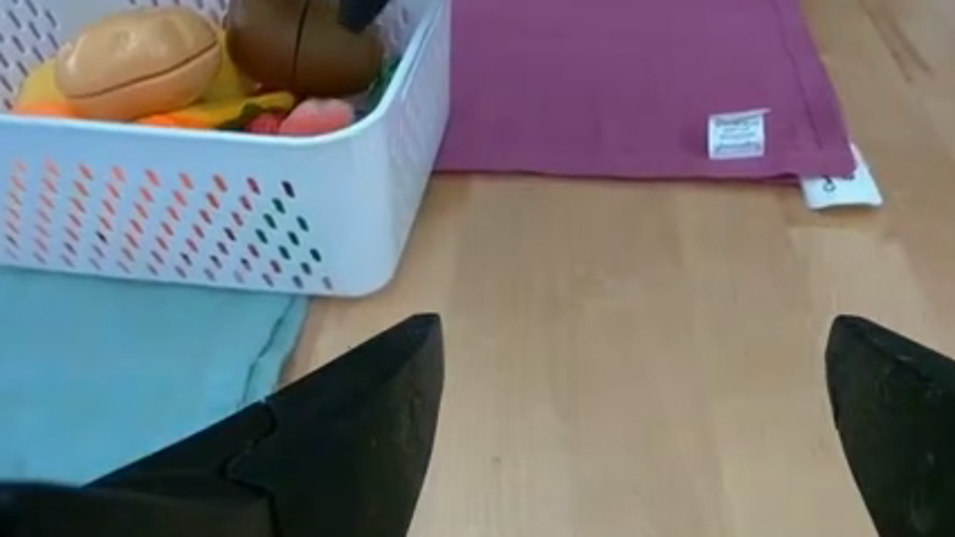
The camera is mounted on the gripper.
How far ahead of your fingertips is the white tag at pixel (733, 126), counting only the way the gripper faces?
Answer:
24 centimetres.
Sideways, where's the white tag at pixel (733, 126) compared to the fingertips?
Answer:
Right 6 centimetres.
